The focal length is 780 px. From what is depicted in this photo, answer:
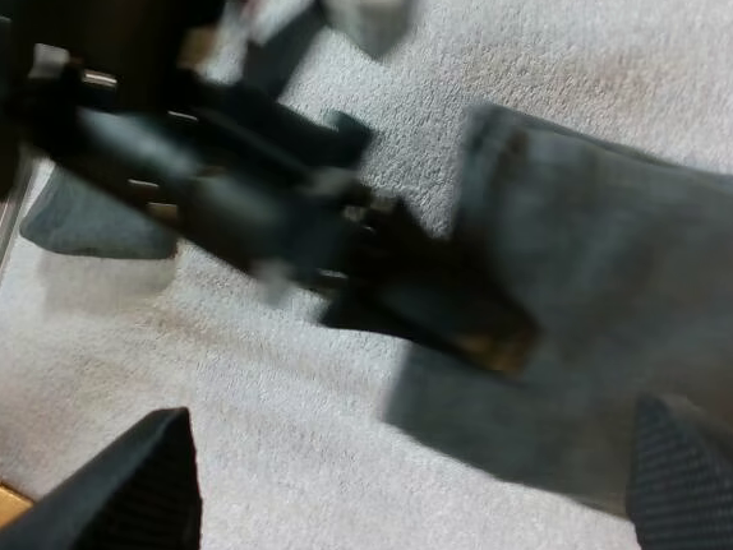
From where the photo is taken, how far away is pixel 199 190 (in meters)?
0.26

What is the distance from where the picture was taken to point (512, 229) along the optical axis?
0.42m

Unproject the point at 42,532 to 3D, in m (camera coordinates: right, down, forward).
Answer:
(-0.032, 0.025, 0.077)

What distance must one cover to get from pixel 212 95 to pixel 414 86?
24.0cm

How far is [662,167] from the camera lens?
390mm

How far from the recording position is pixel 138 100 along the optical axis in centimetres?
25.5

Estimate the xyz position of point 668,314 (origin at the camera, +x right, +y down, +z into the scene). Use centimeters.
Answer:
(14.0, 1.8, 36.3)

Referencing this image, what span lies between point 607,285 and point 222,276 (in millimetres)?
262

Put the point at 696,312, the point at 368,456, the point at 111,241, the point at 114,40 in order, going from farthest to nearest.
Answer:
the point at 111,241, the point at 368,456, the point at 696,312, the point at 114,40

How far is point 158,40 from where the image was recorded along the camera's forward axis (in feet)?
0.81

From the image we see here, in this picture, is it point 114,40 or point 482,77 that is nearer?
point 114,40

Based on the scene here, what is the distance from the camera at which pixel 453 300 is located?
0.27 m

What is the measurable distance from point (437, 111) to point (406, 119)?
0.02 m

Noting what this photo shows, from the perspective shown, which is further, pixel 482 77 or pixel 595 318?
pixel 482 77

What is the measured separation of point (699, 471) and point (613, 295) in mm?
284

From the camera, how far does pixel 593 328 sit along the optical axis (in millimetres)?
377

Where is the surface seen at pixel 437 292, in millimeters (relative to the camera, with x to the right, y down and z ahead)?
(24, 6, 265)

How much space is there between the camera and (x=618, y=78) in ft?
1.36

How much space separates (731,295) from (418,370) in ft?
0.53

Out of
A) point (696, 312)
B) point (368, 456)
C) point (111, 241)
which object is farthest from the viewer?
point (111, 241)

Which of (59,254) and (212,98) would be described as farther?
(59,254)

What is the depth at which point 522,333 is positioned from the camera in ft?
0.93

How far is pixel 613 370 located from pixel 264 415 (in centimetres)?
21.5
